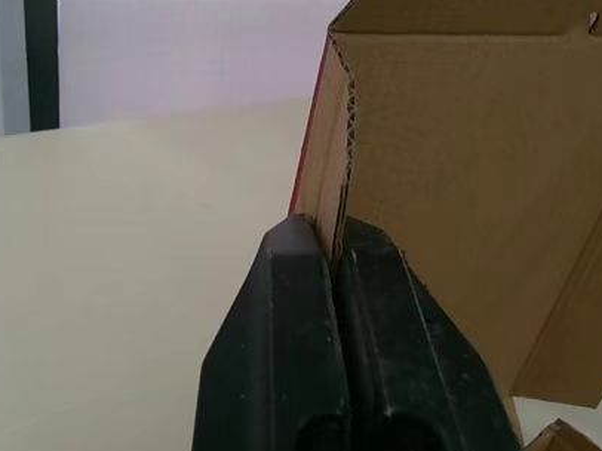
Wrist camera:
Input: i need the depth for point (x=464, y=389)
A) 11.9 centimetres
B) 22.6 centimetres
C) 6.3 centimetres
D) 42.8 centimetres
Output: C
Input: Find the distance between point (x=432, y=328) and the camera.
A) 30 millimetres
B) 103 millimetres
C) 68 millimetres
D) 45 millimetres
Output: C
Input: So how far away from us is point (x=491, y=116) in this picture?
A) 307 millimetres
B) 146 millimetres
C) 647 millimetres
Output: B
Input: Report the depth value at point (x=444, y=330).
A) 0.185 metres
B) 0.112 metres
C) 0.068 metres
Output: C
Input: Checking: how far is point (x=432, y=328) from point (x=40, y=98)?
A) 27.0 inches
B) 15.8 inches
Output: A
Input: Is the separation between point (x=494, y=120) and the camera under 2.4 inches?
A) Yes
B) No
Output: B
